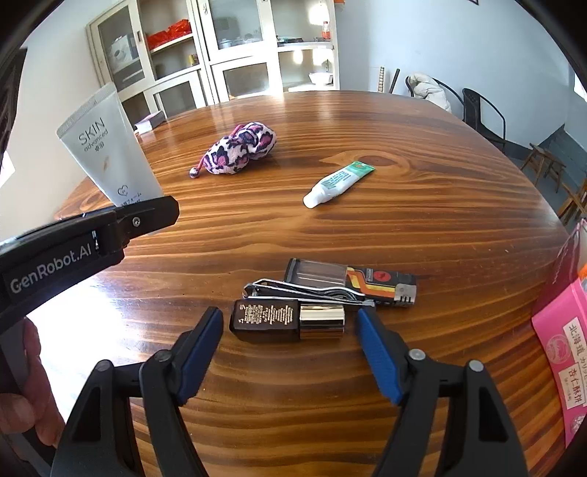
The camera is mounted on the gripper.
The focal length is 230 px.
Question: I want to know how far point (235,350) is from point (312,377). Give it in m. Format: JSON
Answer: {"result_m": 0.046}

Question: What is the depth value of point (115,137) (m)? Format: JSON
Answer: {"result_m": 0.084}

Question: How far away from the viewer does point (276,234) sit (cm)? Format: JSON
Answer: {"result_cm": 17.4}

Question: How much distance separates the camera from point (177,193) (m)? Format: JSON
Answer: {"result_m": 0.232}

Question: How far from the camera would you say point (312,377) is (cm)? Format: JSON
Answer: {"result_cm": 10.6}

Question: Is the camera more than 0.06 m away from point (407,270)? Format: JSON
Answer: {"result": true}

